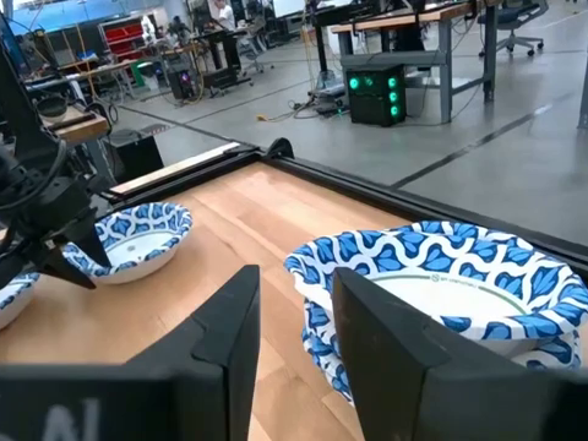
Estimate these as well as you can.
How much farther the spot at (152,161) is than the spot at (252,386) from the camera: 240cm.
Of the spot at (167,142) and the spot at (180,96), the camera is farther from the spot at (180,96).
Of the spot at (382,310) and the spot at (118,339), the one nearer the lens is the spot at (382,310).
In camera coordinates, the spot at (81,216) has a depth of 44cm.
